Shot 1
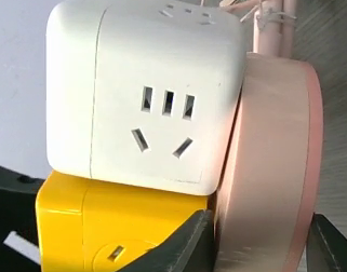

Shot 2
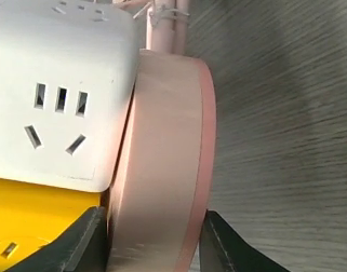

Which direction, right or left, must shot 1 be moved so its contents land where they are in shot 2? left
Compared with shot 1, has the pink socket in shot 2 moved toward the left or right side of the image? left
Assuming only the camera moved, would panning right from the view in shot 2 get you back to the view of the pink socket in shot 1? no
